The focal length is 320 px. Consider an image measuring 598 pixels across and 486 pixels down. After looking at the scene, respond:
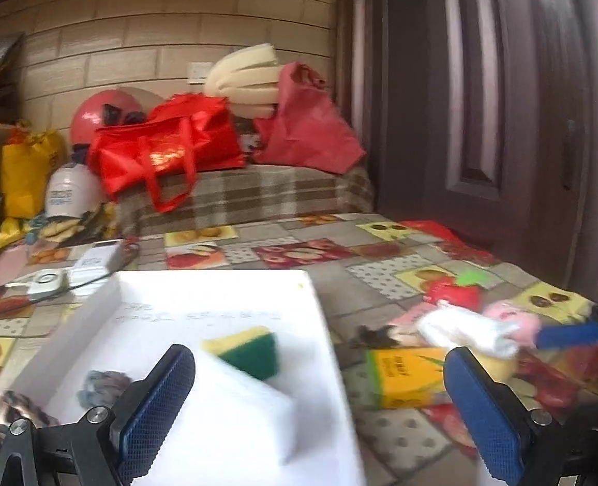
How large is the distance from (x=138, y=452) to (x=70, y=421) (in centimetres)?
19.7

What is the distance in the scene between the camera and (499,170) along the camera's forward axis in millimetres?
746

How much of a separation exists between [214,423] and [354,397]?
113 mm

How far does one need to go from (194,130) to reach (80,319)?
0.599 metres

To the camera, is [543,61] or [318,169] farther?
[318,169]

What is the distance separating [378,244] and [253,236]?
26.1cm

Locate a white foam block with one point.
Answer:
(245,418)

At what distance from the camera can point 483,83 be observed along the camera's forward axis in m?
0.735

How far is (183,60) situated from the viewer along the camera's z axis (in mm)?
972

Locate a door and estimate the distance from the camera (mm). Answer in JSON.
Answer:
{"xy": [503, 82], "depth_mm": 672}

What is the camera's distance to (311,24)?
110.8 cm

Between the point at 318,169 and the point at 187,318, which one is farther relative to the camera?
the point at 318,169

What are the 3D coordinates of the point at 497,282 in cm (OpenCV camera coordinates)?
(31.9, 5.9, 44.0)

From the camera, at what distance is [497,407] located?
0.065 meters

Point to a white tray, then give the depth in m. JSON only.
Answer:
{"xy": [307, 341], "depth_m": 0.308}

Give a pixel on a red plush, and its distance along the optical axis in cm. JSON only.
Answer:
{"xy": [454, 292], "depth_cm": 32.8}

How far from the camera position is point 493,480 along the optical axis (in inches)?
5.37

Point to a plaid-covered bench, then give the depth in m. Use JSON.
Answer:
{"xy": [245, 196], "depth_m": 0.852}

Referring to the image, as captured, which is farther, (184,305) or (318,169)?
(318,169)

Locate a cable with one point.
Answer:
(79, 284)

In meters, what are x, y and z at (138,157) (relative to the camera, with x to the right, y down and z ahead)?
(-0.401, -0.219, 0.706)

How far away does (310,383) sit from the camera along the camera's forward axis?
24.7 centimetres

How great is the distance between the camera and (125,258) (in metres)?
0.522
